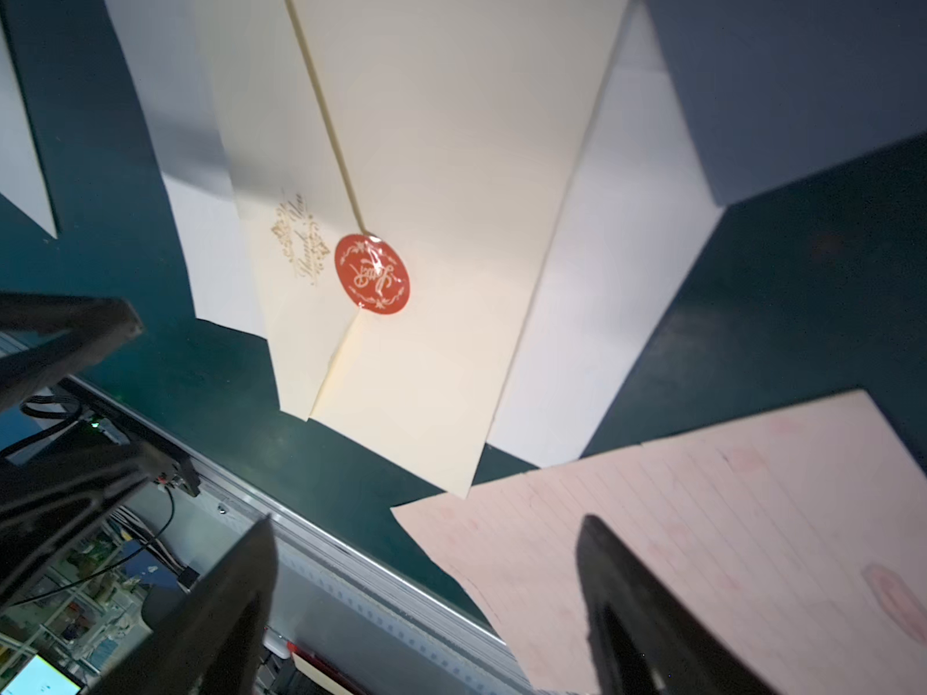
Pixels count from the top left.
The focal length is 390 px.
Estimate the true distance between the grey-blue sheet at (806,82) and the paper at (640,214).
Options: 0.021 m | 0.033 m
0.033 m
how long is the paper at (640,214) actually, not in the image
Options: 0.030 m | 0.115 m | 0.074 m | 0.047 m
0.115 m
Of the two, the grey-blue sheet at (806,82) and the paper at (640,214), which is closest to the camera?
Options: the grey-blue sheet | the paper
the grey-blue sheet
